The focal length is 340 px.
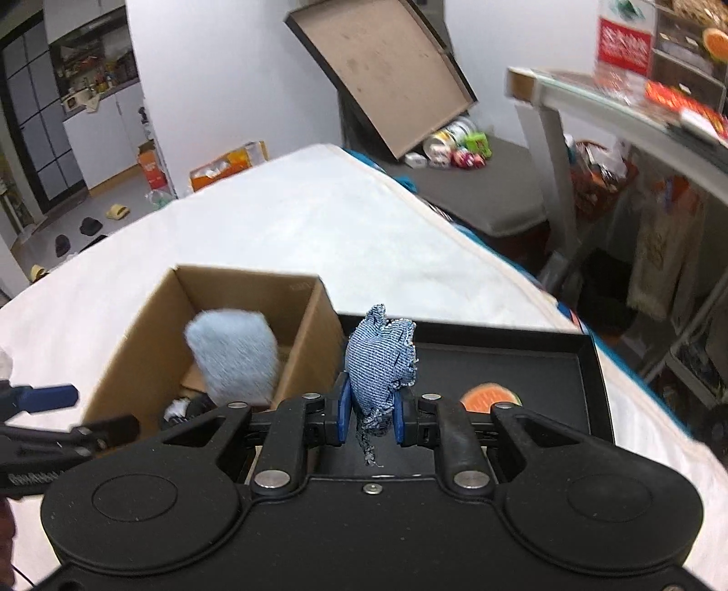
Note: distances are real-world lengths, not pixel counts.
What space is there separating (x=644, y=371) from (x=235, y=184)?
980 mm

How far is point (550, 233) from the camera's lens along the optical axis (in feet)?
1.928

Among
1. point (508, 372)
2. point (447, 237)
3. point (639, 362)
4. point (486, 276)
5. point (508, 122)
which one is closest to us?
point (508, 372)

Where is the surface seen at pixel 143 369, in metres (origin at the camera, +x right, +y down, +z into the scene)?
(-0.194, 0.059, 0.234)

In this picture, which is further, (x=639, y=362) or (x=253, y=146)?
(x=253, y=146)

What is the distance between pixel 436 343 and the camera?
1.042 feet

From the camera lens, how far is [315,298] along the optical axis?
0.784 feet

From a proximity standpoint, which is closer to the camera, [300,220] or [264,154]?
[300,220]

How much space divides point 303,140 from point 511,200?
131.1cm

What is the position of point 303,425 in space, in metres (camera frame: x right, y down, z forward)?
(-0.018, 0.032, 0.081)

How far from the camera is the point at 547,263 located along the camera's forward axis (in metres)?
0.653

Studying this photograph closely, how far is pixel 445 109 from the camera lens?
0.732 meters

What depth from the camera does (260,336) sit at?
0.247 meters

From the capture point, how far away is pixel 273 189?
58.3 cm

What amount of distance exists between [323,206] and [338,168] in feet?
0.429

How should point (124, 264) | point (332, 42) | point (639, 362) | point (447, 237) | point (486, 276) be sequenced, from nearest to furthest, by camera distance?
point (486, 276), point (447, 237), point (124, 264), point (332, 42), point (639, 362)

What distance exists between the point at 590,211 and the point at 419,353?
421mm

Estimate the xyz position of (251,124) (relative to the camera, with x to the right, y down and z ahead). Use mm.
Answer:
(-565, -818, 1351)

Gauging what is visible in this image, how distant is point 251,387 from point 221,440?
0.179 metres

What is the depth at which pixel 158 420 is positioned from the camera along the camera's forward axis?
0.248 metres

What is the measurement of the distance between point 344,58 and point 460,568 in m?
0.782

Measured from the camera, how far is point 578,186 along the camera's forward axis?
46.8cm

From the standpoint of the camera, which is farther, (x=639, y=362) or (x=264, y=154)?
(x=264, y=154)
